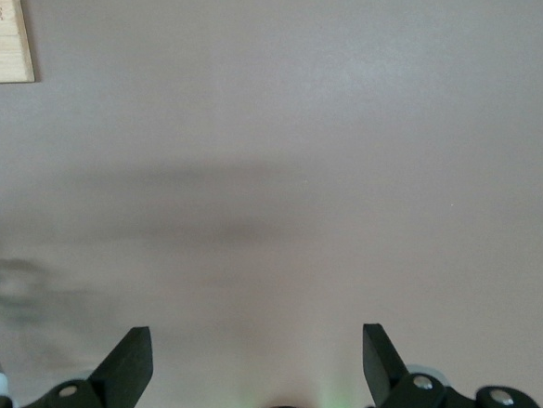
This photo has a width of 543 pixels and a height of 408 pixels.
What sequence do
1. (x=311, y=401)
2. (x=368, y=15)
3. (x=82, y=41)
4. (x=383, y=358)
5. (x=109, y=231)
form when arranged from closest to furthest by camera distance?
(x=383, y=358) < (x=368, y=15) < (x=82, y=41) < (x=109, y=231) < (x=311, y=401)

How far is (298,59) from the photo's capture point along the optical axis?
527 millimetres

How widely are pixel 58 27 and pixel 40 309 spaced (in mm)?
493

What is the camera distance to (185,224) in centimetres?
60.8

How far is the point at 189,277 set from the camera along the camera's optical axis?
0.632 m

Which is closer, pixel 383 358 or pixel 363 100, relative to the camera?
pixel 383 358

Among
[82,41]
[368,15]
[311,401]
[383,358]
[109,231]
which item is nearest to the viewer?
[383,358]

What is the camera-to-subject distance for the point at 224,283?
2.068 feet

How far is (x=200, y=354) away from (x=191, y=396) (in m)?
0.098

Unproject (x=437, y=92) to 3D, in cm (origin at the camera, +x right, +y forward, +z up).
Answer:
(24.7, 52.2, 16.6)

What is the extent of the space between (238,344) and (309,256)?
217mm

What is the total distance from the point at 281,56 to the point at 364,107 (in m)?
0.145

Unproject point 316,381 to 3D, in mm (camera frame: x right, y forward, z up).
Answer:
(85, 666, -330)

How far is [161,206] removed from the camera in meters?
0.603

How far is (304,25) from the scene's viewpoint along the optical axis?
0.515 metres

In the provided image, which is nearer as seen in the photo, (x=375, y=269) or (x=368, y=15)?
(x=368, y=15)

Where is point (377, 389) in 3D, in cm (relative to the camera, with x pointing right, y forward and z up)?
(3.8, 12.7, -6.6)

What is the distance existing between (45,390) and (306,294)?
0.560 metres

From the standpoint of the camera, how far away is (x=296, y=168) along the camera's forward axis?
22.38 inches

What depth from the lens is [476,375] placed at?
2.084 ft

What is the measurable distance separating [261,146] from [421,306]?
1.264ft

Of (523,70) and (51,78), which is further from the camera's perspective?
(51,78)

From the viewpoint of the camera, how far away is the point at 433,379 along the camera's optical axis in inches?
4.10
